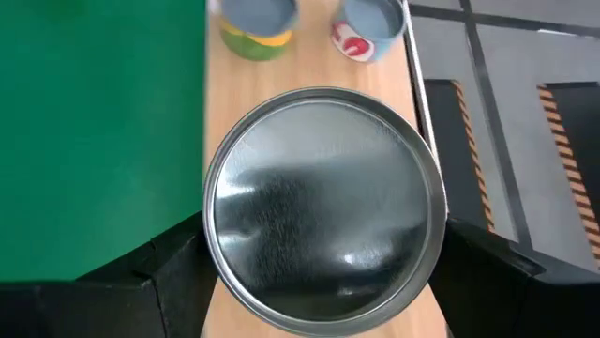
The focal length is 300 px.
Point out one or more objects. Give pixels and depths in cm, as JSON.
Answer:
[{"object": "can", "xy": [323, 207], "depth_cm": 8.4}]

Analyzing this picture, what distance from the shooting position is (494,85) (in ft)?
5.519

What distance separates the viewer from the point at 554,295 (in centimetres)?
5.5

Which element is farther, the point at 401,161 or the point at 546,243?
the point at 546,243

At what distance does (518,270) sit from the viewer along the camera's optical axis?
62 millimetres

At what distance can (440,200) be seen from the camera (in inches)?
3.33

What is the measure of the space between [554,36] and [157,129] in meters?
2.517

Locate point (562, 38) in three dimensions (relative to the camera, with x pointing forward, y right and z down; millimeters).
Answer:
(1917, 1690, -810)

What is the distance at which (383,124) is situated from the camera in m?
0.086

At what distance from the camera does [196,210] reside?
27.7 cm

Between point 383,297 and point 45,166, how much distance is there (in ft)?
0.971

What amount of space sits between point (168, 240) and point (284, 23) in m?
0.231

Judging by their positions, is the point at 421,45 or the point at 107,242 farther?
the point at 421,45

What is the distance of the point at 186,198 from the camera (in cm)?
27.8

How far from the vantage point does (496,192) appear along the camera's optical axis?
1.502 metres

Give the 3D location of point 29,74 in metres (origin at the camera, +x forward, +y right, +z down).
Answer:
(0.271, -0.238, -0.083)

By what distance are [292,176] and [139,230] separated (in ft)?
0.750

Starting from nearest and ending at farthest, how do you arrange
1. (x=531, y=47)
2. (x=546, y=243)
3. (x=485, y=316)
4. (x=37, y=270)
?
(x=485, y=316), (x=37, y=270), (x=546, y=243), (x=531, y=47)
